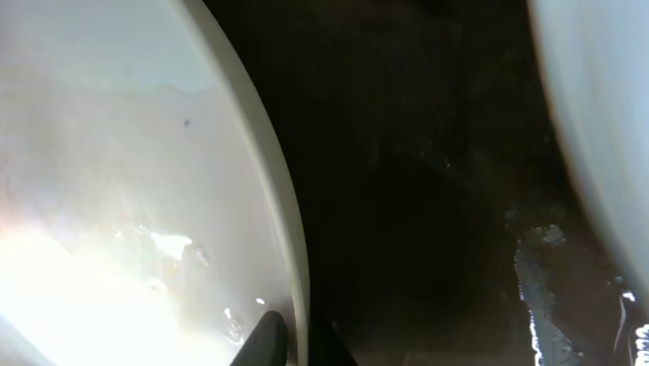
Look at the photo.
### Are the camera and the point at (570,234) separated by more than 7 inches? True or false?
false

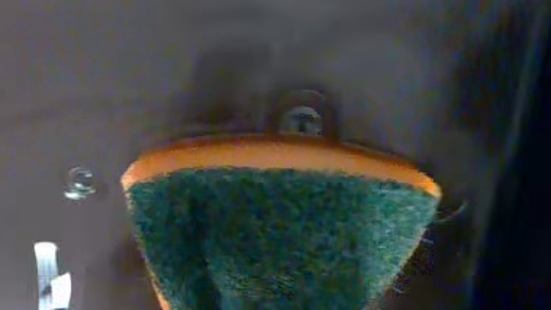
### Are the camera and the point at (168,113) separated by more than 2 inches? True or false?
true

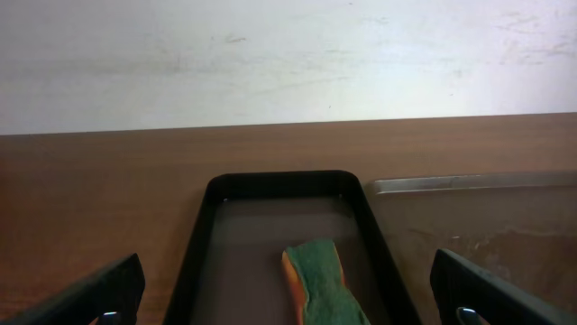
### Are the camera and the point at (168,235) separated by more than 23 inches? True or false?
false

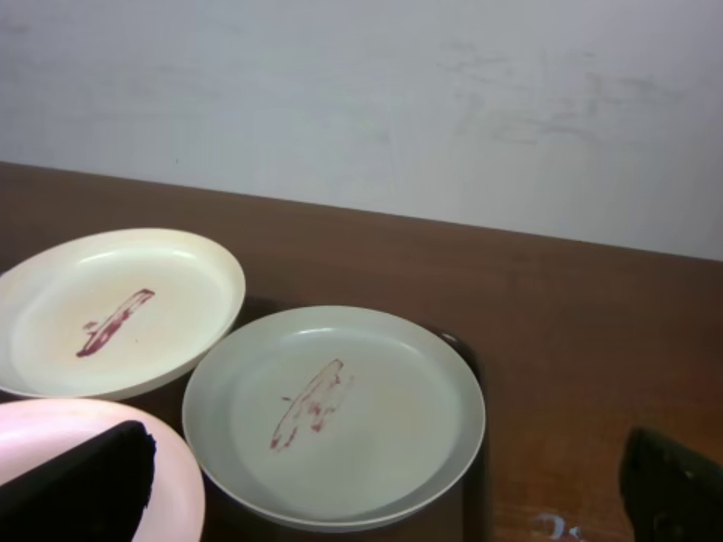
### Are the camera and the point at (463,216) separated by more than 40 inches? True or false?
false

